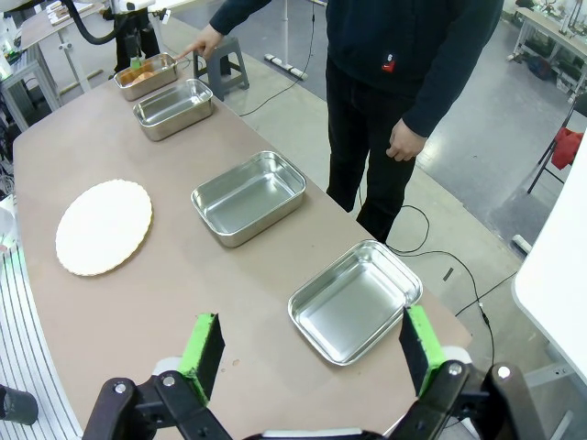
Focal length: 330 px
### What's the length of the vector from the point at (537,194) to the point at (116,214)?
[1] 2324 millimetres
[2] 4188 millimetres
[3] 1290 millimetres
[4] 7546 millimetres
[1] 2324 millimetres

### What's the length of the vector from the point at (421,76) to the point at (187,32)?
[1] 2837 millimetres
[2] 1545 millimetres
[1] 2837 millimetres

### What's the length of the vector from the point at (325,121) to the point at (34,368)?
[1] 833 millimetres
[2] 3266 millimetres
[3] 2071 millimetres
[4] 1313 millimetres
[3] 2071 millimetres

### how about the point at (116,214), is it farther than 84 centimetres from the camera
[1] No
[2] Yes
[1] No

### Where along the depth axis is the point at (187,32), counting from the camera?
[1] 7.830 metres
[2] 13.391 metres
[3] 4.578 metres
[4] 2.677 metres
[4] 2.677 metres

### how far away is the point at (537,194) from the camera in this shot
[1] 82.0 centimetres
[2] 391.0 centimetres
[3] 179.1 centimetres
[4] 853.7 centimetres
[3] 179.1 centimetres

